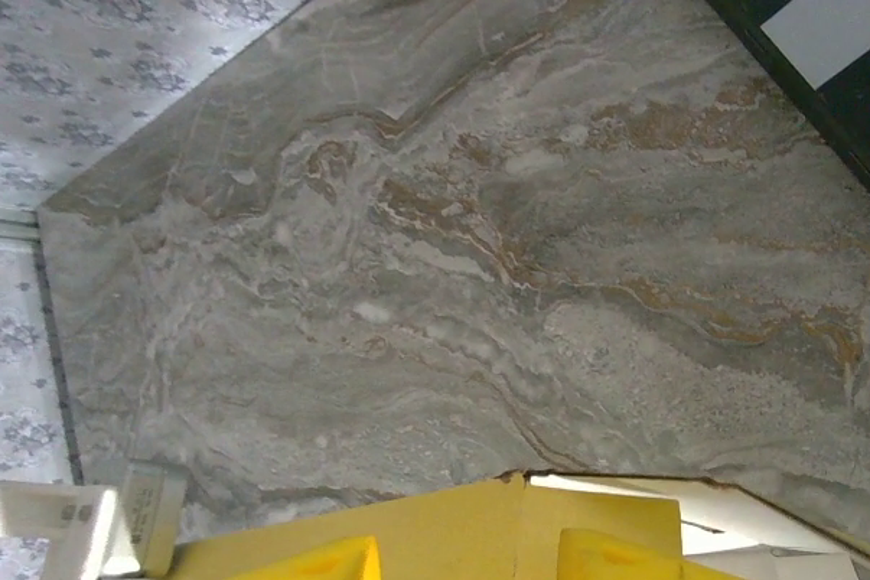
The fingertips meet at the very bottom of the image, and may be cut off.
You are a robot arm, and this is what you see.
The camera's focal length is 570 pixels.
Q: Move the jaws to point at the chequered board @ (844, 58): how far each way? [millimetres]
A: Shift 166 millimeters to the right and 82 millimeters up.
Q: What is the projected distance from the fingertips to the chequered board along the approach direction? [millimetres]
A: Something like 204 millimeters.
